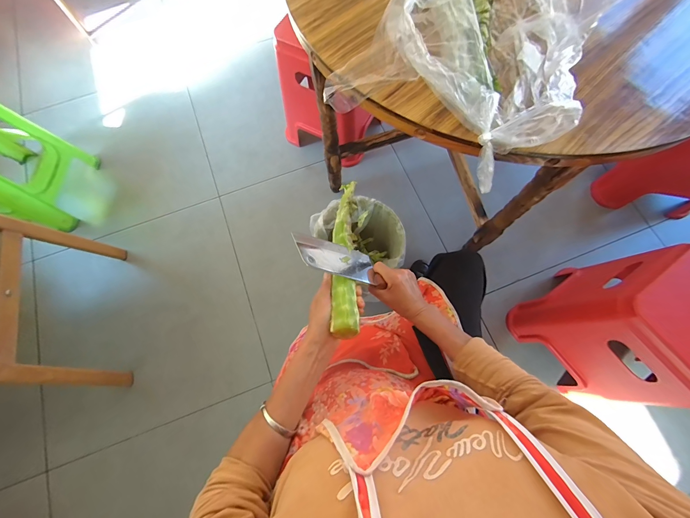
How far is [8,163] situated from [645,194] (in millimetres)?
2666

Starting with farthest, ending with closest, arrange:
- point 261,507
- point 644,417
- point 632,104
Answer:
point 644,417 > point 632,104 > point 261,507

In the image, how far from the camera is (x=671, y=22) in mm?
569

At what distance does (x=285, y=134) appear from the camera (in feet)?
4.411

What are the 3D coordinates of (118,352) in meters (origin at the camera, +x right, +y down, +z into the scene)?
(-0.858, 0.352, 1.128)

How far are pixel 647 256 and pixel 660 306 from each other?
208 millimetres

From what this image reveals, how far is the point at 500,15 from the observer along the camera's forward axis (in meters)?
0.593

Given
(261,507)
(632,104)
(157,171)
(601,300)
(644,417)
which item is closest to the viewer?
(261,507)

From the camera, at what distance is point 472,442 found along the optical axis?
25.4 centimetres

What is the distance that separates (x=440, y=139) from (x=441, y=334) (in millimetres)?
343

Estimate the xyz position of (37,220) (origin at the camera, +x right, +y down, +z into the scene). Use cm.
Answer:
(-119.8, -15.0, 116.2)

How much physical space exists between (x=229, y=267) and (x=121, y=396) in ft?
1.970

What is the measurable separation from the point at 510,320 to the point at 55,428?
66.70 inches

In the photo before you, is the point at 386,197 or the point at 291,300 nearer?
the point at 291,300

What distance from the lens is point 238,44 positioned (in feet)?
5.424

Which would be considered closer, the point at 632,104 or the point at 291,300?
the point at 632,104

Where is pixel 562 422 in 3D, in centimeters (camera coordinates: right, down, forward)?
(23.7, 17.8, 32.5)

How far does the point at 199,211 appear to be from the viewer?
1.283 meters

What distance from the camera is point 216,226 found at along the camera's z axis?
49.49 inches

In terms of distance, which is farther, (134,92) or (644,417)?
(134,92)

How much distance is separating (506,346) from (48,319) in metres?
1.755

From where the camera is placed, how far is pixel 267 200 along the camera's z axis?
1.295 metres

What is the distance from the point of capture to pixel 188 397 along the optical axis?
1071 millimetres
